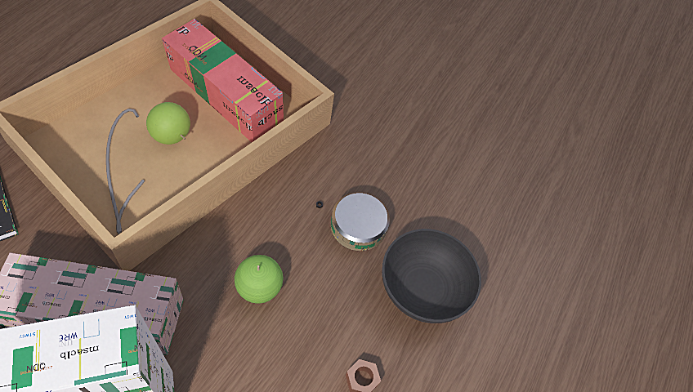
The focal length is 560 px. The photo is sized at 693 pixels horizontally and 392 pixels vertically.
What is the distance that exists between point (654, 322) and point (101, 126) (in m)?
0.887

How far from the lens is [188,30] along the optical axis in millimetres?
909

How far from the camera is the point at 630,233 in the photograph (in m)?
0.894

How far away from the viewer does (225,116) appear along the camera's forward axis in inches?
35.89

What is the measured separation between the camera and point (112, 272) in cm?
68.4

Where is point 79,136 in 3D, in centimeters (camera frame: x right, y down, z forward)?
(-41.4, -9.2, 86.7)

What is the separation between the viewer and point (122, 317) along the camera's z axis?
49.9 centimetres

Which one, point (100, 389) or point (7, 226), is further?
point (7, 226)

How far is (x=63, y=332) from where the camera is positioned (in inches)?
19.12

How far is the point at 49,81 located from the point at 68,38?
0.614 feet

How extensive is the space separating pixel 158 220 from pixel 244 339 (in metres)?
0.193

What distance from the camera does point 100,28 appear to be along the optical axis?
0.997 meters

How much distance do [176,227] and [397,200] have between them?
333 mm

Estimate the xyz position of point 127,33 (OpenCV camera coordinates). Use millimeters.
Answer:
(-392, -291, 998)

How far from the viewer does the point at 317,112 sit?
877 mm

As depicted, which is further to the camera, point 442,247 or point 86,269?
point 442,247

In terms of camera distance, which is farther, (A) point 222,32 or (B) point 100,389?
(A) point 222,32
